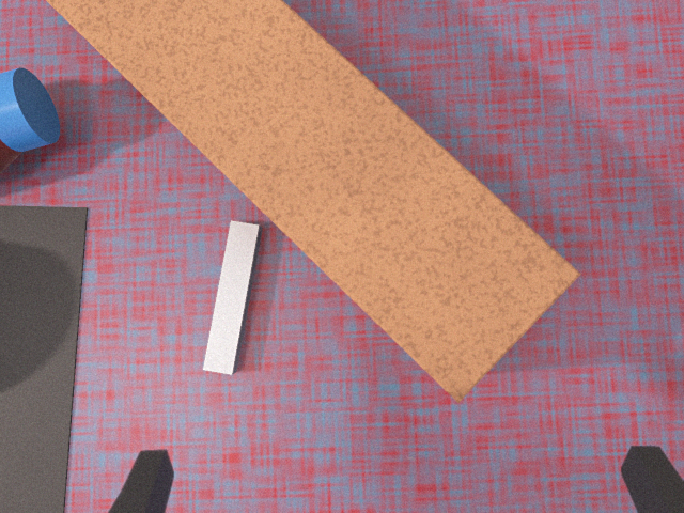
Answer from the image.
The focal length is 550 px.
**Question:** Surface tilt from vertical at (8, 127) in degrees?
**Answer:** ~44°

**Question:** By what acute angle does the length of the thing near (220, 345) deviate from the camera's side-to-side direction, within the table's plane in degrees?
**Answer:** ~81°

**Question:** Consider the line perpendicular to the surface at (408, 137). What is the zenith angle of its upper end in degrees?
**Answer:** ~0°

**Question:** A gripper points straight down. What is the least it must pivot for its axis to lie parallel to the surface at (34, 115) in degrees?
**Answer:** ~0°

